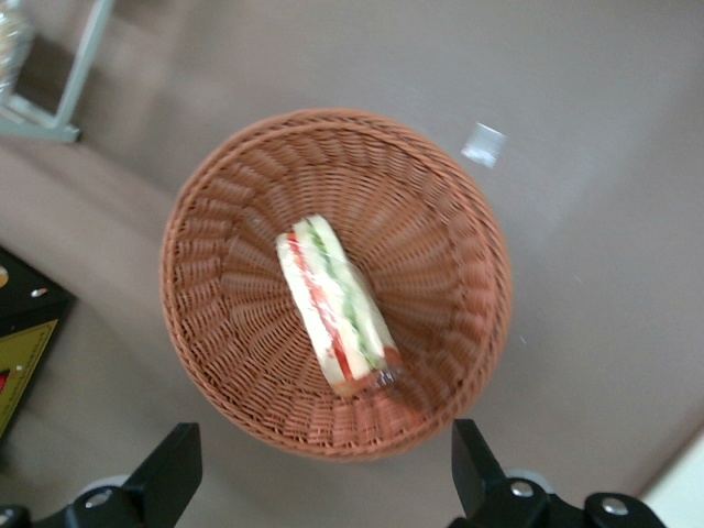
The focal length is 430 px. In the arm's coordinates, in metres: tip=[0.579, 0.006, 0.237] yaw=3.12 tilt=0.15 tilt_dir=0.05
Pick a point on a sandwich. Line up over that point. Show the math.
Sandwich: at (331, 311)
Spot straight below the gripper: (368, 306)
Gap right in the image ≈ -0.026 m
Gap up in the image ≈ -0.004 m
Image right, in the arm's axes = (cos(yaw), sin(yaw)) = (cos(3.12), sin(3.12)) = (-1.000, 0.022)
Image up, in the arm's axes = (-sin(yaw), cos(yaw)) = (-0.022, -1.000)
Move = gap right · image right + gap up · image up = -0.026 · (-1.000, 0.022) + (-0.004) · (-0.022, -1.000) = (0.026, 0.003) m
Goal = tip + move = (0.579, 0.006) + (0.026, 0.003) = (0.605, 0.009) m
Distance to move = √(0.026² + 0.003²) = 0.026 m
Lined up before moving (within 0.02 m)? 0.026 ≥ 0.02, so no
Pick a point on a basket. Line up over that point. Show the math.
Basket: at (210, 352)
Spot straight below the gripper: (368, 306)
Gap right in the image ≈ -0.154 m
Gap up in the image ≈ -0.063 m
Image right, in the arm's axes = (cos(yaw), sin(yaw)) = (cos(3.12), sin(3.12)) = (-1.000, 0.022)
Image up, in the arm's axes = (-sin(yaw), cos(yaw)) = (-0.022, -1.000)
Move = gap right · image right + gap up · image up = -0.154 · (-1.000, 0.022) + (-0.063) · (-0.022, -1.000) = (0.155, 0.060) m
Goal = tip + move = (0.579, 0.006) + (0.155, 0.060) = (0.734, 0.066) m
Distance to move = √(0.155² + 0.060²) = 0.166 m
Lined up before moving (within 0.02 m)? 0.166 ≥ 0.02, so no
